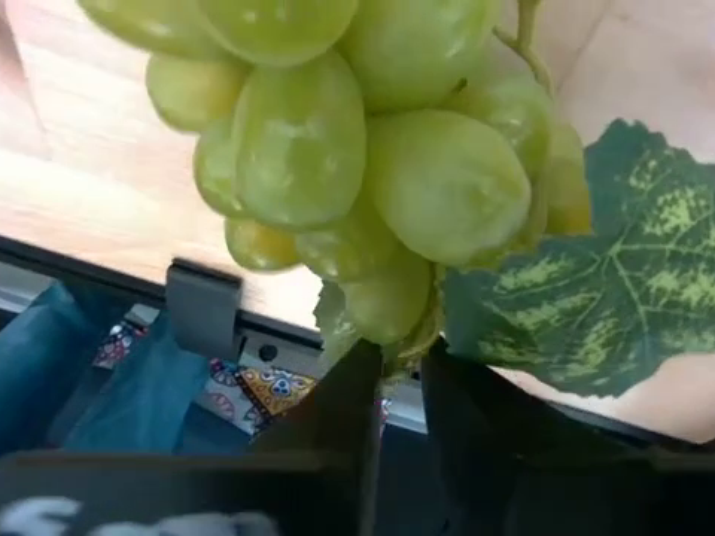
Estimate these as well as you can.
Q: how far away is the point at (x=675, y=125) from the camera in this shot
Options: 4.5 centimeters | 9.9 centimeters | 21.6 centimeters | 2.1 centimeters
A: 9.9 centimeters
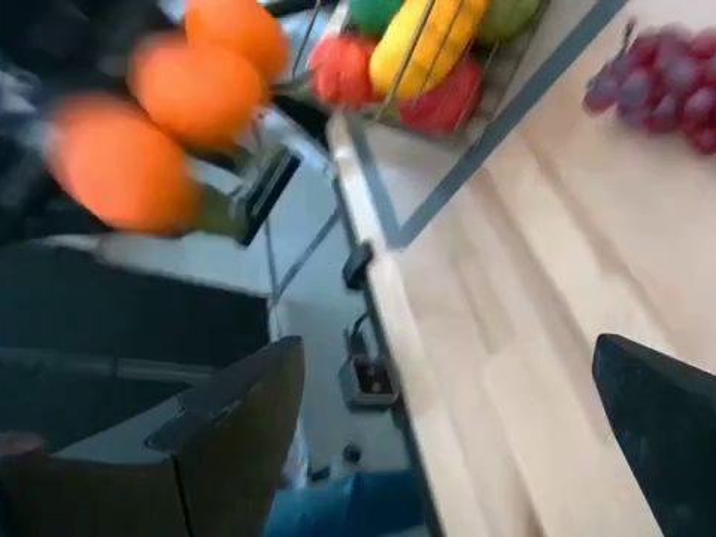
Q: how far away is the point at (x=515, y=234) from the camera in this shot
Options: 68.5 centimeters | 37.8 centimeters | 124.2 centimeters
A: 37.8 centimeters
